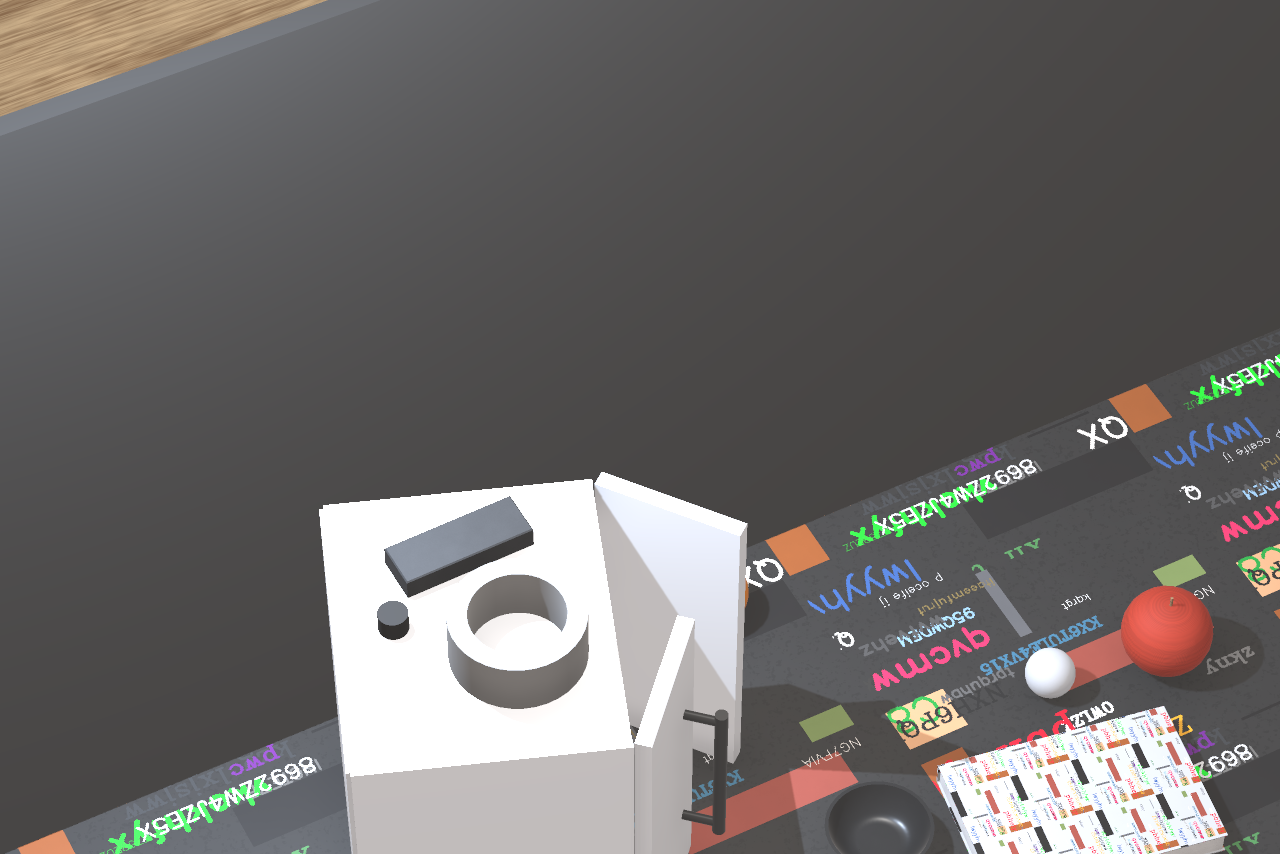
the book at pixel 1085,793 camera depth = 3.5m
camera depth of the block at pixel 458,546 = 3.3m
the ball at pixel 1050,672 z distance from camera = 3.6m
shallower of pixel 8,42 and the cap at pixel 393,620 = The cap at pixel 393,620
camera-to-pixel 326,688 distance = 4.1m
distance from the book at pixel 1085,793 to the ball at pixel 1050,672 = 0.1m
